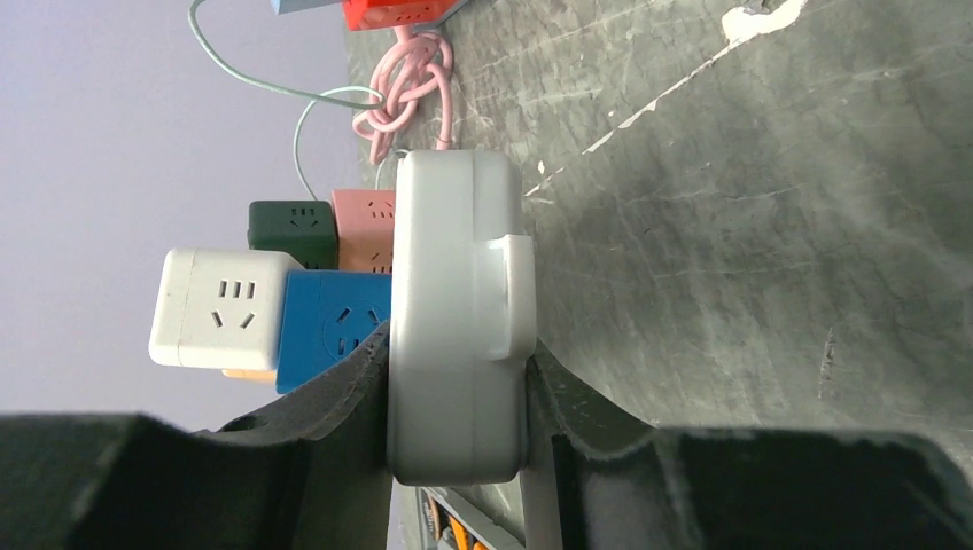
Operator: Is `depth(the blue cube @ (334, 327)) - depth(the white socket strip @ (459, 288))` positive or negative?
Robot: positive
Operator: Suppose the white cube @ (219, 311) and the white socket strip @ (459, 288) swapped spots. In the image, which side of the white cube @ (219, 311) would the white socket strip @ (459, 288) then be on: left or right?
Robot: left
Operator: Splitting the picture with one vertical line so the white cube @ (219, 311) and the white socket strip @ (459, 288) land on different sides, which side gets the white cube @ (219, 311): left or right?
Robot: left
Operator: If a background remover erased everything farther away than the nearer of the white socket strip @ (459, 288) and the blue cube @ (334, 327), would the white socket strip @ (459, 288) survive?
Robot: yes
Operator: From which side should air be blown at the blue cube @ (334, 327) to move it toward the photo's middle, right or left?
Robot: left
